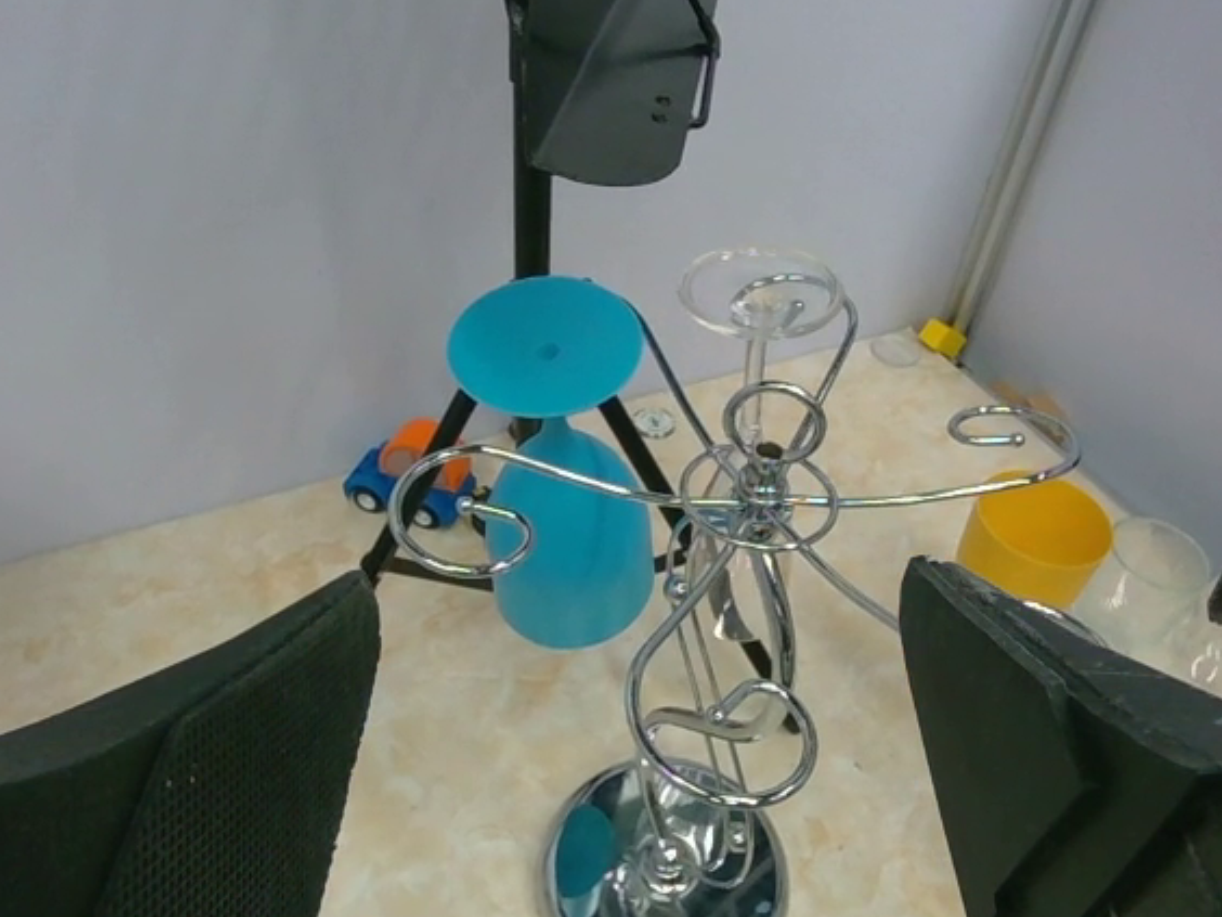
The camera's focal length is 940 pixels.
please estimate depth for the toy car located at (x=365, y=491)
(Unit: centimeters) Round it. approximately 74cm
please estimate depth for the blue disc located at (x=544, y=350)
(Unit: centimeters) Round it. approximately 36cm
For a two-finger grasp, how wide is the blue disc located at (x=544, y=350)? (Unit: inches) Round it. approximately 3in
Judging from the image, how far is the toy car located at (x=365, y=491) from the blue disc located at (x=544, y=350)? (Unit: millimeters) approximately 426mm
